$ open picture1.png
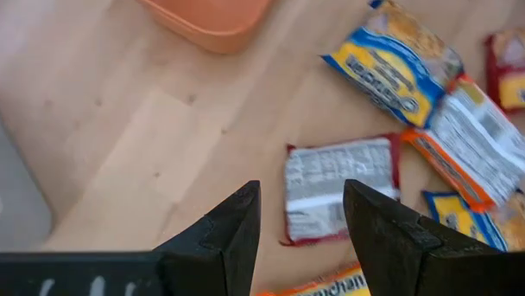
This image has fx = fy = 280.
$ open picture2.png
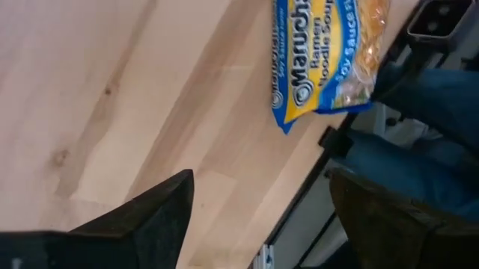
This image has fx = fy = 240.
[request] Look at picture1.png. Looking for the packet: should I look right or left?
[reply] Right
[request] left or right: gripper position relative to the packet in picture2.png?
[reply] Left
